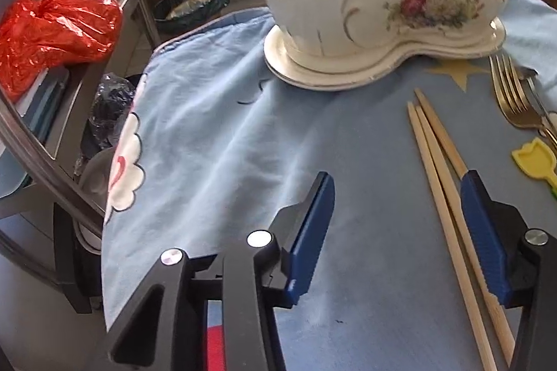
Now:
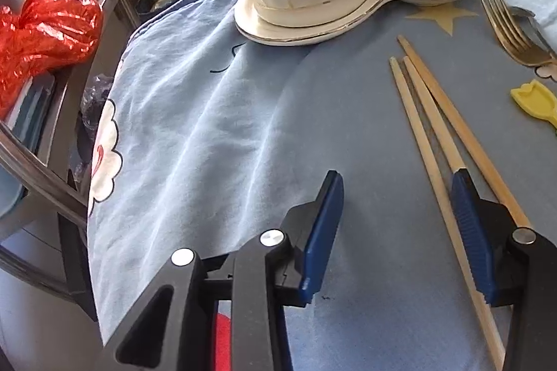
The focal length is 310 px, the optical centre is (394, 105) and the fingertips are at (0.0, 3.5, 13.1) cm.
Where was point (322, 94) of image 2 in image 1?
[345, 139]
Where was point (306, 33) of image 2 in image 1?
[334, 80]
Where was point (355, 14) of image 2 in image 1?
[380, 67]
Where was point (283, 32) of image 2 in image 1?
[312, 76]
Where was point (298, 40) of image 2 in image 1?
[326, 86]
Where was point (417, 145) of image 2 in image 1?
[429, 187]
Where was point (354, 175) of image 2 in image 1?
[369, 215]
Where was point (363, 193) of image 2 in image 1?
[376, 232]
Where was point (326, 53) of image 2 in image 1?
[351, 100]
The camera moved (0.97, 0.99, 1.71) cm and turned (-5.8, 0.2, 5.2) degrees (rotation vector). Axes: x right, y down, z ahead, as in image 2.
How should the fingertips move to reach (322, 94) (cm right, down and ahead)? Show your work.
Same point in image 1: (345, 139)
Lens distortion: small
Without the rotation = (345, 139) rotated by (5.8, -0.2, -5.2) degrees = (346, 112)
Parallax in x = 346 - 322 = 24 px
Pixels from centre = 346 - 394 = -48 px
Depth = (focal length * move right - pixels from centre * move ahead) / parallax = (310 * 0.97 - (-48) * 1.71) / 24 = (300.7 - (-82.08)) / 24 = 382.78 / 24 = 15.9 cm
Right of the camera = (x - centre x) * depth / focal length = (322 - 394) * 15.9 / 310 = -3.7 cm
Down from the camera = (y - centre y) * depth / focal length = (94 - 105) * 15.9 / 310 = -0.6 cm
Offset = (right, down, depth) - fingertips = (-3.7, -0.6, 15.9) - (0.0, 3.5, 13.1) = (-3.7, -4.1, 2.8) cm
Would closing now pinch that exact spot? no
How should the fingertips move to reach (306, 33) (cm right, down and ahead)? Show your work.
Same point in image 1: (334, 80)
Lens distortion: too large to triangulate
Estimated depth ~ 16.0 cm
Right of the camera ~ -4.8 cm
Down from the camera ~ -3.9 cm
Offset = (right, down, depth) - fingertips = (-4.8, -3.9, 16.0) - (0.0, 3.5, 13.1) = (-4.8, -7.4, 2.9) cm
Would closing now pinch that exact spot? no
